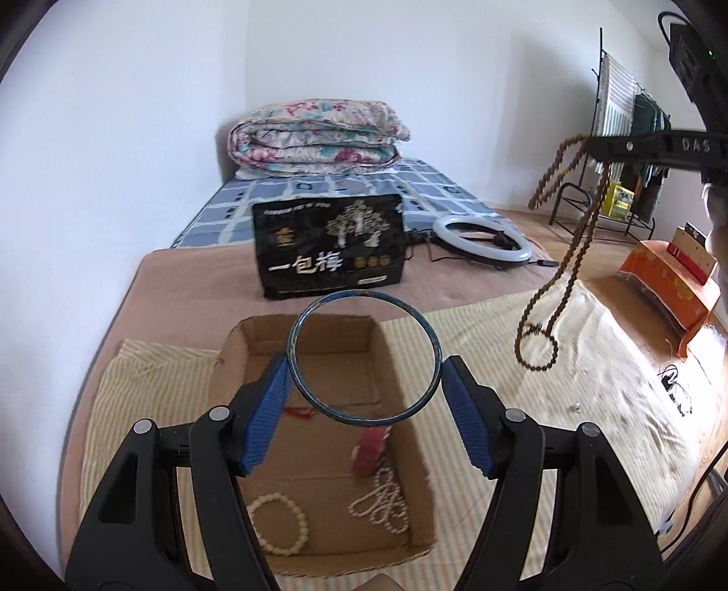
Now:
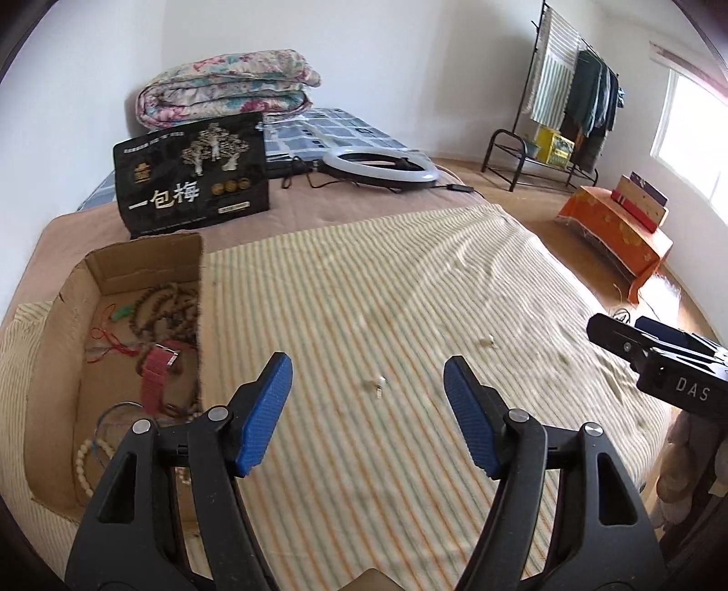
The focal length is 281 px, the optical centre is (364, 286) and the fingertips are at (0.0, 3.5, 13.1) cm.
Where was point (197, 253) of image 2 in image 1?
[366, 333]
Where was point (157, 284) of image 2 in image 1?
[309, 351]
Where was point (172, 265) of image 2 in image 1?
[337, 338]
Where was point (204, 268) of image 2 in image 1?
[381, 347]
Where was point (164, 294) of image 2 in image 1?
[326, 362]
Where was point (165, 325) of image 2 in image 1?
[336, 392]
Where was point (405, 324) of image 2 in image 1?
[523, 395]
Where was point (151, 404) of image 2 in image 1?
[366, 468]
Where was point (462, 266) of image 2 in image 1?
[557, 345]
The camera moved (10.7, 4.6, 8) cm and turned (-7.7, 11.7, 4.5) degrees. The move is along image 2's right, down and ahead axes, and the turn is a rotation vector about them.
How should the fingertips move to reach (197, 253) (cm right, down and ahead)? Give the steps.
In image 1: (366, 333)
Lens distortion: too large to triangulate
Estimated depth ≈ 24.8 cm
Right of the camera ≈ -17.0 cm
Down from the camera ≈ -3.3 cm
Offset = (right, down, depth) − fingertips = (-17.0, -3.3, 24.8) − (0.0, 3.5, 13.1) = (-17.0, -6.8, 11.7) cm
Between the fingers? no
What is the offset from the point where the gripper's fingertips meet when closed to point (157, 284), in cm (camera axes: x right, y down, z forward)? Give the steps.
In image 1: (309, 351)
Lens distortion: too large to triangulate
Estimated depth ≈ 24.8 cm
Right of the camera ≈ -22.9 cm
Down from the camera ≈ -0.2 cm
Offset = (right, down, depth) − fingertips = (-22.9, -0.2, 24.8) − (0.0, 3.5, 13.1) = (-22.9, -3.7, 11.7) cm
Between the fingers? no
